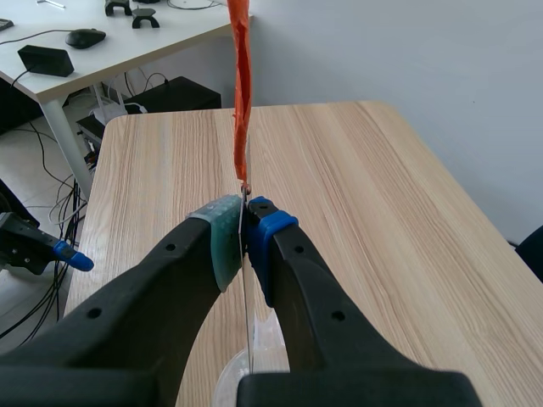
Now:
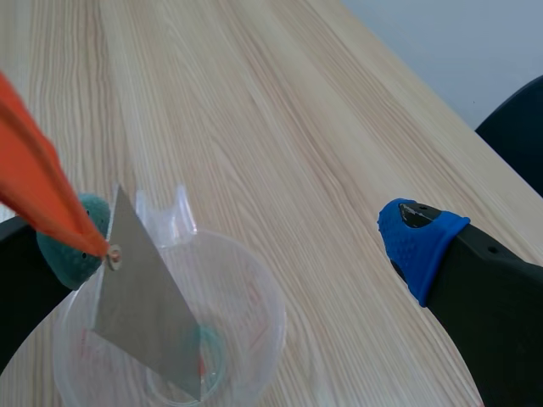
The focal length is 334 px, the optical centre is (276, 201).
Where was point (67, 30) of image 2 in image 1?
[195, 155]
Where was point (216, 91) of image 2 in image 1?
[297, 209]
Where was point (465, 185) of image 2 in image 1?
[498, 303]
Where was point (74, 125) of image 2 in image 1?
hidden
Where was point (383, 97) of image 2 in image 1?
[431, 215]
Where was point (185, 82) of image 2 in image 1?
[275, 200]
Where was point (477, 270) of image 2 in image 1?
on the gripper
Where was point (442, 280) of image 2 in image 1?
on the gripper
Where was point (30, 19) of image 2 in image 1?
[173, 147]
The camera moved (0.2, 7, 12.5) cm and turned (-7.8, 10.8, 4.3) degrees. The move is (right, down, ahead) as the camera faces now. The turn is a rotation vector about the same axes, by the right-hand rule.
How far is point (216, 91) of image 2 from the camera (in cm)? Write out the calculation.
Match in image 1: (297, 209)
Lens distortion: small
With the camera's turn undone = (297, 209) rotated by (7.8, -10.8, -4.3) degrees = (233, 164)
Disparity in y = 164 - 91 = 73 px
Pixels from centre = 164 - 201 = -37 px
Depth = (focal length × move down - pixels from centre × move ahead) / disparity = (334 × 7 - (-37) × 12.5) / 73 = (2338 - (-462.5)) / 73 = 2800.5 / 73 = 38.4 cm
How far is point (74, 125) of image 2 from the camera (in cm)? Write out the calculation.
Match in image 1: hidden, so can't triangulate
Depth by eye ≈ 31.6 cm
